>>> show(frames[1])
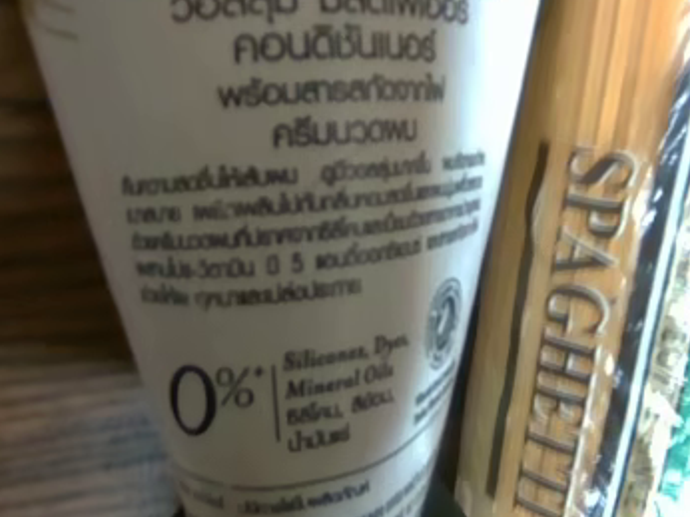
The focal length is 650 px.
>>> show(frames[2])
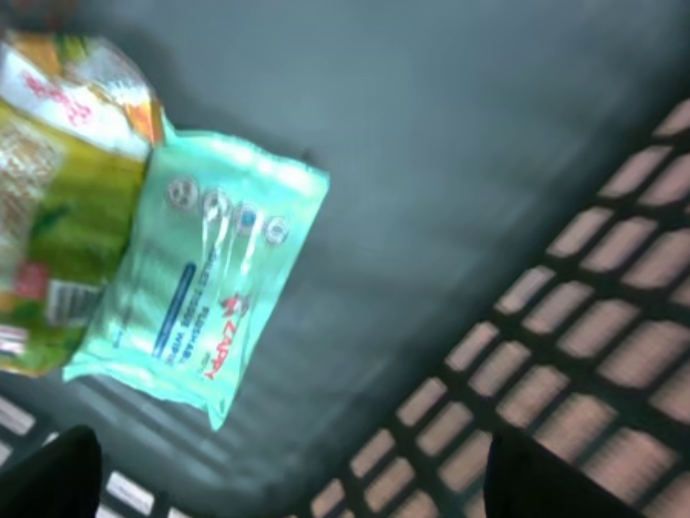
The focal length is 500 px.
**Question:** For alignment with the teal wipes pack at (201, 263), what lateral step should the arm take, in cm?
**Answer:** left 3.7

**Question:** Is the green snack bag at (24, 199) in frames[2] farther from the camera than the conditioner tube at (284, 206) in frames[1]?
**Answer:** Yes

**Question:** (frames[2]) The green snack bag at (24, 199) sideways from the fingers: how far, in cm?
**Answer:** left 10.5

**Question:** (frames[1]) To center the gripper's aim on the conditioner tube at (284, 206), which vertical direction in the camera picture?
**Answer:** up

